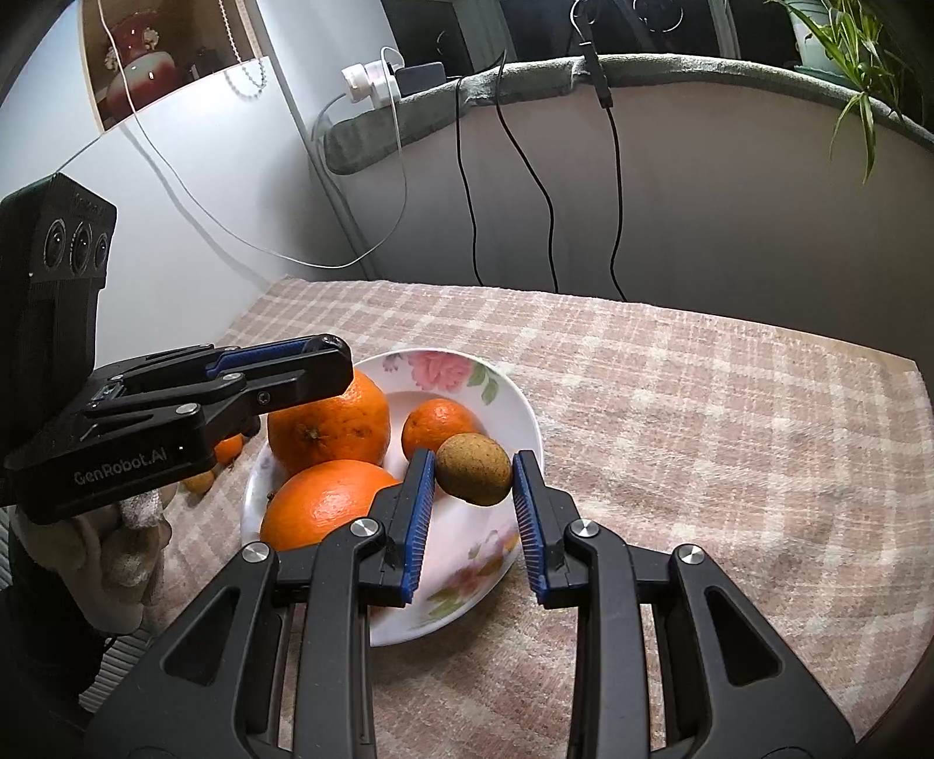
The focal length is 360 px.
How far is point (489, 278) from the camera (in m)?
0.494
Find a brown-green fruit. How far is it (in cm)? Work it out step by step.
Location: (471, 465)
Opposite edges: (469, 502), (478, 434)
Span in pixels = sqrt((478 - 469)^2 + (502 - 434)^2) = 69 px
Actual span ≈ 2.3 cm
Distance = focal length * actual span / span in pixels = 360 * 2.3 / 69 = 12.0 cm
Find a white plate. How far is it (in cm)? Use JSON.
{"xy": [471, 546], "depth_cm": 14.4}
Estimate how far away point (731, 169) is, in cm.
22.3
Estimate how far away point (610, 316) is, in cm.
25.4
